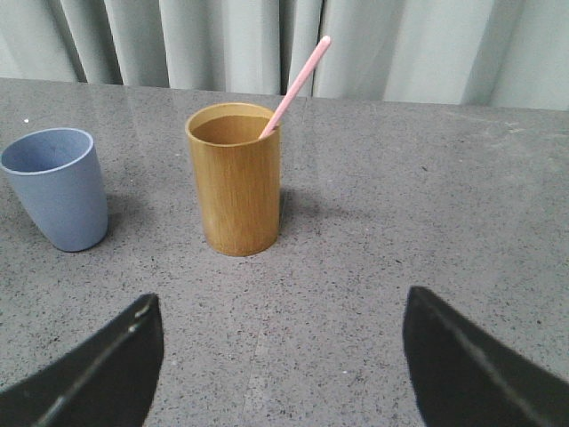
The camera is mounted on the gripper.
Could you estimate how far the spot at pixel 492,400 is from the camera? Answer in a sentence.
The spot at pixel 492,400 has a depth from the camera of 2.8 in.
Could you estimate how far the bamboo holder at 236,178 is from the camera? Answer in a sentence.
The bamboo holder at 236,178 has a depth from the camera of 14.5 in.
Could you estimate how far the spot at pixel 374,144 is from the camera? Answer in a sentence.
The spot at pixel 374,144 has a depth from the camera of 23.8 in.
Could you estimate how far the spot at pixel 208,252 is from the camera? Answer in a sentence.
The spot at pixel 208,252 has a depth from the camera of 17.3 in.
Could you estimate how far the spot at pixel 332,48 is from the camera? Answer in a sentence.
The spot at pixel 332,48 has a depth from the camera of 26.4 in.
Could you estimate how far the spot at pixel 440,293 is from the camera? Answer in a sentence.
The spot at pixel 440,293 has a depth from the camera of 15.8 in.
